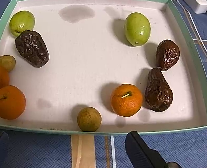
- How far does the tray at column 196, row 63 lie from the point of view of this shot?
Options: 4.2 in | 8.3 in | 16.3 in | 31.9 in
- 8.3 in
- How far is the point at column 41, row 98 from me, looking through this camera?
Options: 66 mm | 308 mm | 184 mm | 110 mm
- 184 mm
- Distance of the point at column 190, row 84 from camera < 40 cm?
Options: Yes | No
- Yes
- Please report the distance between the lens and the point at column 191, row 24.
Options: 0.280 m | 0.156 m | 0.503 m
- 0.280 m
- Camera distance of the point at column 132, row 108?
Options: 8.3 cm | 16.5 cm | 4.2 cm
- 16.5 cm
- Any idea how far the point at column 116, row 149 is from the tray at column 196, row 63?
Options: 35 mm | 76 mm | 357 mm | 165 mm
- 165 mm
